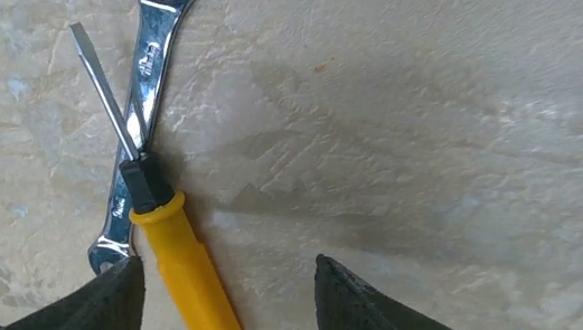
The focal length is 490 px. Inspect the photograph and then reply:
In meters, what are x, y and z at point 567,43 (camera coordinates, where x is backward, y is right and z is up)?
(-0.126, 0.066, 0.029)

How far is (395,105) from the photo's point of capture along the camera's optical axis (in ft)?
0.459

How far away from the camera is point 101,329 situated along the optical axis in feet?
0.313

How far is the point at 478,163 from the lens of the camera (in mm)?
143

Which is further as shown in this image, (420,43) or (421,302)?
(421,302)

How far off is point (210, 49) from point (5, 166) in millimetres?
99

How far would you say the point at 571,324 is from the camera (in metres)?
0.161

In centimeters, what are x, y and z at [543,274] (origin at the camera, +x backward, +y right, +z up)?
(-15.5, 7.6, -3.3)

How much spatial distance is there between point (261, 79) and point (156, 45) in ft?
0.107

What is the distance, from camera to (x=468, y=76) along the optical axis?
133 millimetres

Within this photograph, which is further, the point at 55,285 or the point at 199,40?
the point at 55,285

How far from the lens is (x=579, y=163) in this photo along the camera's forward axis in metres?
0.138

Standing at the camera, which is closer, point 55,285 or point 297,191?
point 297,191

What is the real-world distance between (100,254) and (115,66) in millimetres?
75

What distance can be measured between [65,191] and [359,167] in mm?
109

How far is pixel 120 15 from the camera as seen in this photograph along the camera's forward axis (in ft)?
0.464

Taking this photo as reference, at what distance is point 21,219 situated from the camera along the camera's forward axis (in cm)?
18.6

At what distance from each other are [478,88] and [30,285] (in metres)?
0.193

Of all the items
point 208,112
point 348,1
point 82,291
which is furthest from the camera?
point 208,112

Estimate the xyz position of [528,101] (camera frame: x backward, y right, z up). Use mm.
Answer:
(-134, 61, 16)

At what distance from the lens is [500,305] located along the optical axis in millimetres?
163

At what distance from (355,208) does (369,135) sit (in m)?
0.025

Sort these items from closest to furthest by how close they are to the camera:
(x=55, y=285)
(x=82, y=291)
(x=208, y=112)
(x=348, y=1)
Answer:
(x=82, y=291), (x=348, y=1), (x=208, y=112), (x=55, y=285)
